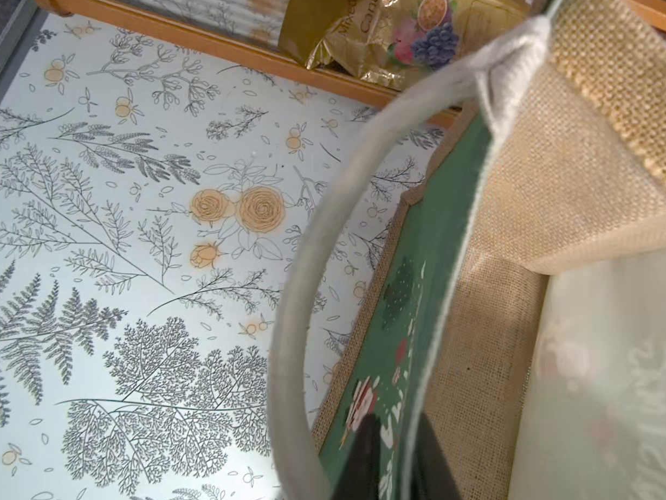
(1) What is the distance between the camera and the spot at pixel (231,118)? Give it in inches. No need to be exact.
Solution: 13 inches
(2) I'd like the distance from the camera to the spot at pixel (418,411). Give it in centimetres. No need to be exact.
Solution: 8 centimetres
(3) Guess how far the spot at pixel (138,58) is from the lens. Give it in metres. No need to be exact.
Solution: 0.34 metres
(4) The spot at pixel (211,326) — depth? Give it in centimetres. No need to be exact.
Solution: 30 centimetres
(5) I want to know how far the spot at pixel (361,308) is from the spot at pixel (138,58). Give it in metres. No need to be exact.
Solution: 0.28 metres
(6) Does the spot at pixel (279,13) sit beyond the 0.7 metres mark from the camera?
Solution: No
